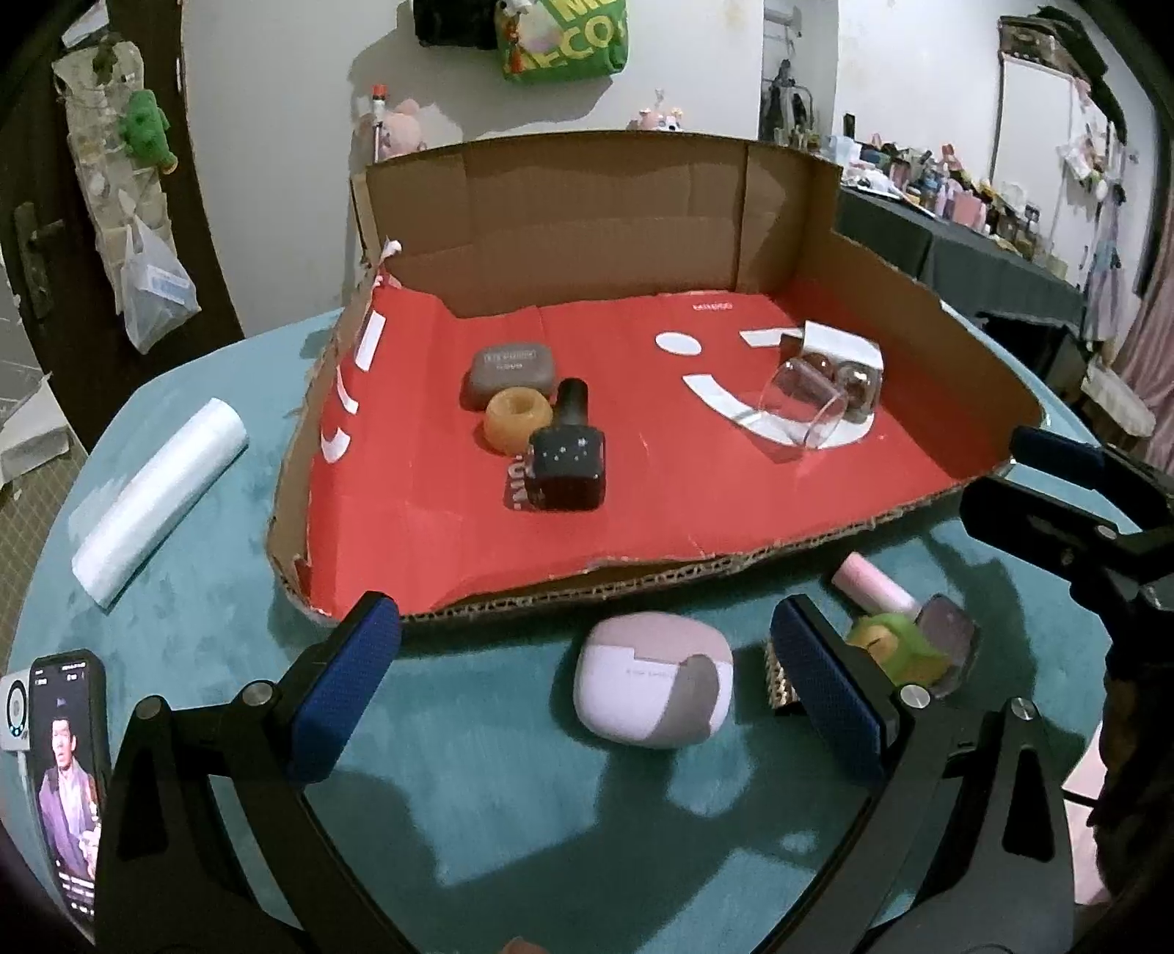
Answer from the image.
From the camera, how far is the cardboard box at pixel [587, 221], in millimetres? 301 millimetres
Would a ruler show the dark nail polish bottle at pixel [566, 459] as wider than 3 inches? No
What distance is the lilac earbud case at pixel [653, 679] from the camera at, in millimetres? 123 millimetres
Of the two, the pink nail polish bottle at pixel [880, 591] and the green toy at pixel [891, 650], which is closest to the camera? The green toy
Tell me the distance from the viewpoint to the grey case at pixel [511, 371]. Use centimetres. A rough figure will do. 25 centimetres
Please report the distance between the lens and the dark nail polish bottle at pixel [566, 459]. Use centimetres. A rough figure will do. 19 centimetres
